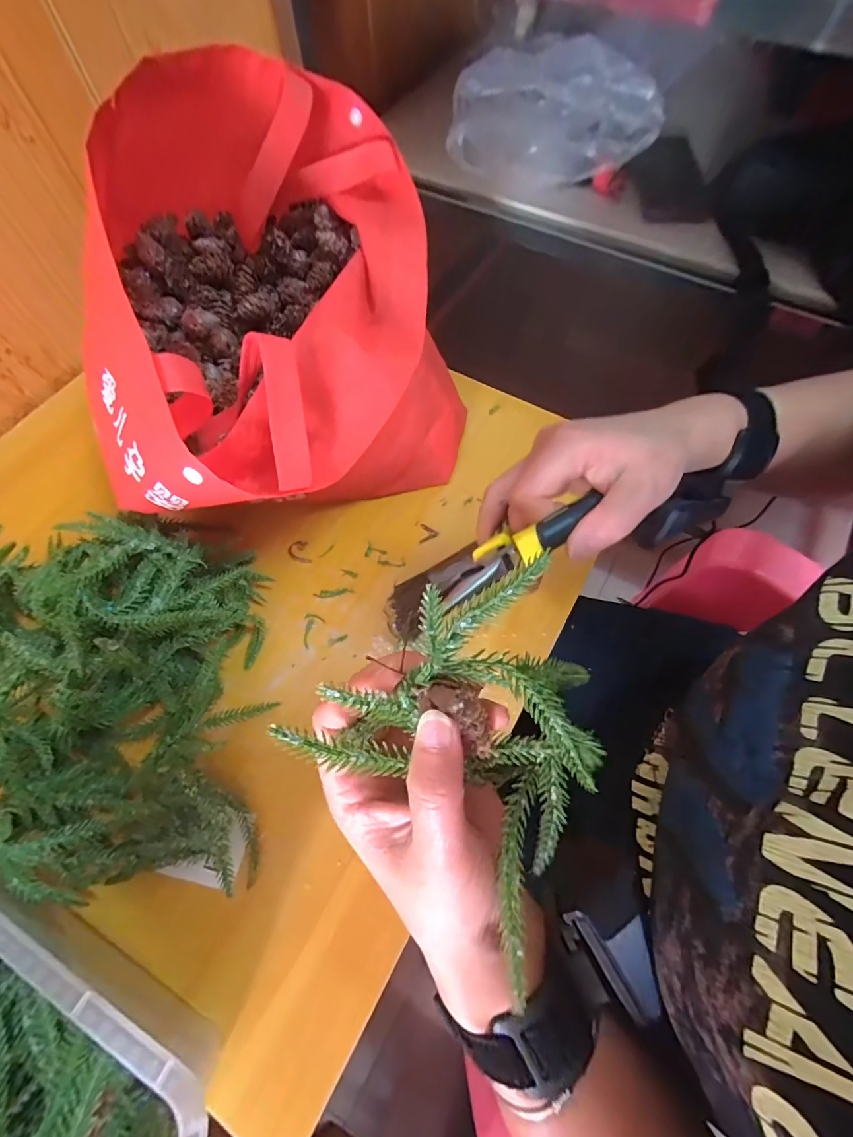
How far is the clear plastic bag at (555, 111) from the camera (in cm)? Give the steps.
Edges: (451, 111), (664, 111)
True span ≈ 23.6 cm
Span in the image = 664 - 451 = 213 px
Focal length ≈ 460 px
Distance from the camera = focal length × true span / span in the image = 460 × 23.6 / 213 = 51.0 cm
